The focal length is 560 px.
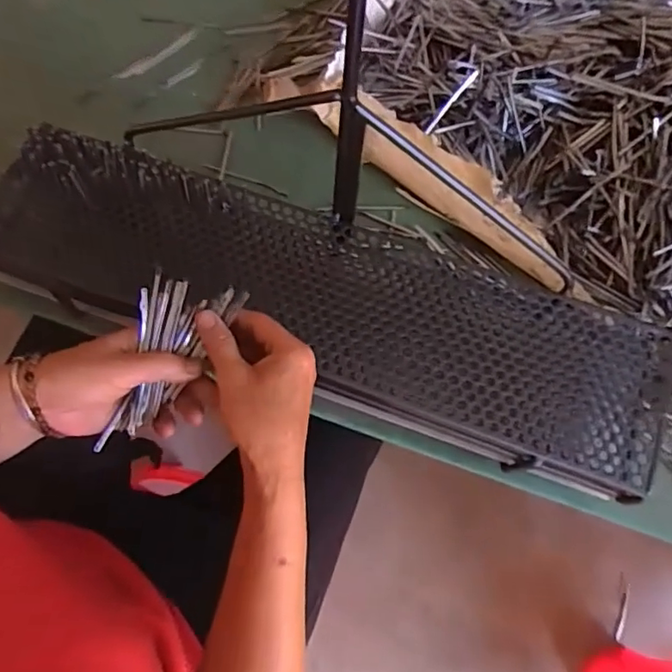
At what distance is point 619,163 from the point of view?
57.2 centimetres

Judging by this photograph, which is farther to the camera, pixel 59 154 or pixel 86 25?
pixel 86 25

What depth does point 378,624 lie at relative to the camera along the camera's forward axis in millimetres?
1039

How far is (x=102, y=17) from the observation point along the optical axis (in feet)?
2.330

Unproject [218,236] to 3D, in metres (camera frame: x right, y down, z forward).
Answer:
(-0.106, -0.090, 0.505)

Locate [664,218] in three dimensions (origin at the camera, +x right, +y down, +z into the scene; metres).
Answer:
(0.318, -0.113, 0.556)

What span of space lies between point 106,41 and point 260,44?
19.4 cm

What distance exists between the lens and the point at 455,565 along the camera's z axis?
1.064 meters

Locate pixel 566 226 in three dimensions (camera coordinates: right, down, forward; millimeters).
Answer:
(245, -116, 607)

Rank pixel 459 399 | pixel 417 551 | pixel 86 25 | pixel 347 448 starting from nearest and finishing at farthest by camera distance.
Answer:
pixel 459 399
pixel 347 448
pixel 86 25
pixel 417 551

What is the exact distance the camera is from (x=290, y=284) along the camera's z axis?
49.2 centimetres

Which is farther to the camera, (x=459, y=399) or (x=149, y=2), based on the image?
(x=149, y=2)

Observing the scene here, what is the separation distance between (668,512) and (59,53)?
833 millimetres

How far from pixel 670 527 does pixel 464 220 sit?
345 mm

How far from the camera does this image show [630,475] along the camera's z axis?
449mm

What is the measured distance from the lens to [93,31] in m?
0.701

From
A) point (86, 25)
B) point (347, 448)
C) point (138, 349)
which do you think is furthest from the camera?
point (86, 25)

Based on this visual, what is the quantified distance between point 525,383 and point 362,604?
755mm

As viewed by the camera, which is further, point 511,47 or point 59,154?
point 511,47

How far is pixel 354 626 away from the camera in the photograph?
1039mm

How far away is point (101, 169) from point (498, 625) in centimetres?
97.5

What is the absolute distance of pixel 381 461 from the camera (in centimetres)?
119.5

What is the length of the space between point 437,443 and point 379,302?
148 mm
